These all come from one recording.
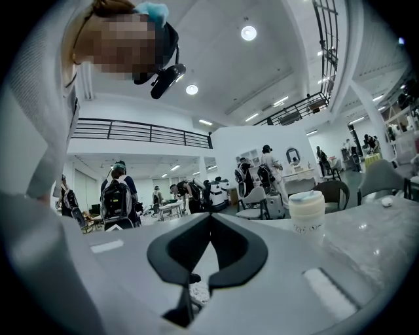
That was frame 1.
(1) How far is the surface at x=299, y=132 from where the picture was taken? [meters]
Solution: 2.46 metres
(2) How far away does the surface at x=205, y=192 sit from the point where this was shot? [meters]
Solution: 3.06 metres
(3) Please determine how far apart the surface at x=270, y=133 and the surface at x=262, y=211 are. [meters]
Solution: 2.87 metres
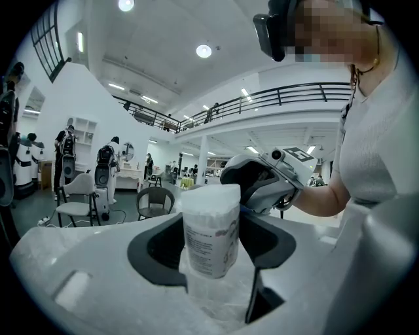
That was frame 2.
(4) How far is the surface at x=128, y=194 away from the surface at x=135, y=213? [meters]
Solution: 1.24 metres
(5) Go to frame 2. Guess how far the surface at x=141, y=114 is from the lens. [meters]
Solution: 3.88 metres
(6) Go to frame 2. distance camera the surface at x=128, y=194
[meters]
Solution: 2.40 metres
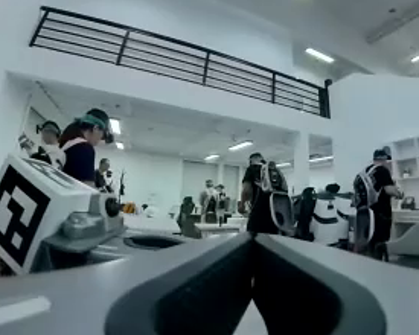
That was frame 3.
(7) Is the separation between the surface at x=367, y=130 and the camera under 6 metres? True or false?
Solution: true
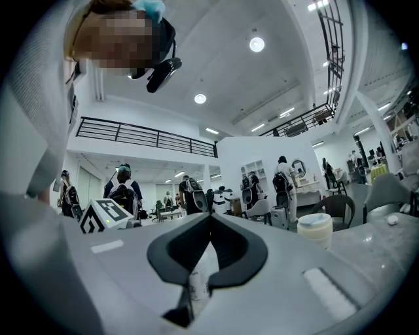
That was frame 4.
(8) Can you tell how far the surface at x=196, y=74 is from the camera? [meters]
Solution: 3.49 metres
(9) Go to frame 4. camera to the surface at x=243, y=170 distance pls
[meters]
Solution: 3.74 metres
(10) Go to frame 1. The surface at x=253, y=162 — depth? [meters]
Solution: 3.39 metres
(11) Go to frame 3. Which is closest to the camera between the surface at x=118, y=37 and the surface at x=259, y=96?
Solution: the surface at x=118, y=37
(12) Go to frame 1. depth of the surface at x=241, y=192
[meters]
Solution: 2.63 metres
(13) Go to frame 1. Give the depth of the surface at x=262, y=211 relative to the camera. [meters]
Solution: 1.17 metres
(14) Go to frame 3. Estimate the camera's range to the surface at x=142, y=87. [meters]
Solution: 3.61 metres
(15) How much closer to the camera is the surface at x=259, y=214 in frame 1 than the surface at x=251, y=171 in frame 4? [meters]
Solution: 2.24 metres
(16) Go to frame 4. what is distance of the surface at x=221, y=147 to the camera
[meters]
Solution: 4.97 metres
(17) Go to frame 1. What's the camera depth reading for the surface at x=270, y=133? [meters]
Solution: 3.03 metres
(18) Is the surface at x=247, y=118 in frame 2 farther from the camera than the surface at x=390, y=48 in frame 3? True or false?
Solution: false
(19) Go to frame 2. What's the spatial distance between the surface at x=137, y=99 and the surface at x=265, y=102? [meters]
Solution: 8.21 metres
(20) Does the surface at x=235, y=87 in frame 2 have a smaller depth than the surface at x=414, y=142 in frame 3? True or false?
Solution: false
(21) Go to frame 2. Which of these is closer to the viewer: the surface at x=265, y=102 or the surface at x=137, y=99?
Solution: the surface at x=265, y=102
